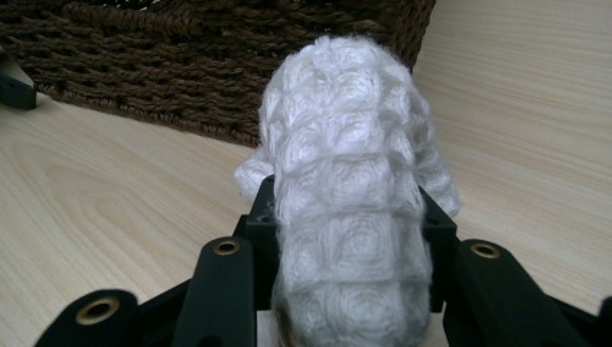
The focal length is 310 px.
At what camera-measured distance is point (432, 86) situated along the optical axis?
21.5cm

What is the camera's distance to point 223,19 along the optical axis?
0.132 m

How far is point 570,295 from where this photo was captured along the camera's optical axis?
126mm

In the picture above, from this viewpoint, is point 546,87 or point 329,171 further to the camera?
point 546,87

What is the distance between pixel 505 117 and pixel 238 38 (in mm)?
163

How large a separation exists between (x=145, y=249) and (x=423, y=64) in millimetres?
218

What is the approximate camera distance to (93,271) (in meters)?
0.151

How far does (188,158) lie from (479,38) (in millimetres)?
236

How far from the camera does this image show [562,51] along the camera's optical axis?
22.7cm

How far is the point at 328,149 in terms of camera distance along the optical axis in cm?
7.1

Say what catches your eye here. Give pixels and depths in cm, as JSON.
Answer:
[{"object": "basket", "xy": [181, 65], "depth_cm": 16.4}, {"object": "cloth", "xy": [347, 145], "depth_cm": 6.9}]

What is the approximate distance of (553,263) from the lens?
134 mm

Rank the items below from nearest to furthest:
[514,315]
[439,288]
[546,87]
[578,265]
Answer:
[514,315] → [439,288] → [578,265] → [546,87]

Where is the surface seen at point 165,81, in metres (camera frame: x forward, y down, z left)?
(0.180, -0.053, 0.081)

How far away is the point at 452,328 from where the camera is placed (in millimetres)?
69

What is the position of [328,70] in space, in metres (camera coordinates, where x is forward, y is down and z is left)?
(0.079, -0.026, -0.006)

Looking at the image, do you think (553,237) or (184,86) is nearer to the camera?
(553,237)

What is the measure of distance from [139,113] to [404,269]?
0.205 metres
